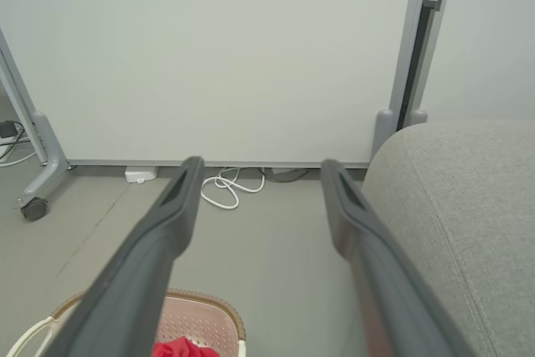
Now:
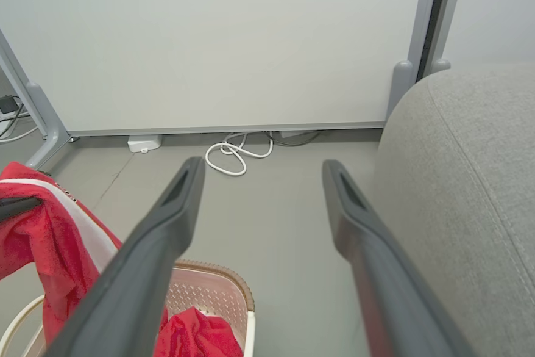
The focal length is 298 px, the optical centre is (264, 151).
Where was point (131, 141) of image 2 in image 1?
[128, 172]
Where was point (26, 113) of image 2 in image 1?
[25, 139]
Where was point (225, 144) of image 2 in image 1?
[219, 178]
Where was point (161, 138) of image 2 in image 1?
[157, 169]
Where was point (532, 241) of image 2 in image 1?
[479, 278]
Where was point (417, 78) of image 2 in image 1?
[397, 127]
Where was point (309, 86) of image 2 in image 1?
[300, 128]
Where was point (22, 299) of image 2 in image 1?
[13, 326]
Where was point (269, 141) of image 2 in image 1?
[261, 177]
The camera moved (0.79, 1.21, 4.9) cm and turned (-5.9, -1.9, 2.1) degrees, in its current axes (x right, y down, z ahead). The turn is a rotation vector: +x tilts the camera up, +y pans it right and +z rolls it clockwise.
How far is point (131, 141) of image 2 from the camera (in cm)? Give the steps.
In image 1: (128, 172)
Lens distortion: small
Without the rotation = (128, 172) rotated by (5.9, 1.9, -2.1) degrees = (140, 146)
Disparity in x = 140 - 131 = 9 px, too small to triangulate
Estimated depth ≈ 89.5 cm
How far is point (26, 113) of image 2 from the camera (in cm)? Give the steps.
In image 1: (25, 139)
Lens distortion: too large to triangulate
Estimated depth ≈ 115.6 cm
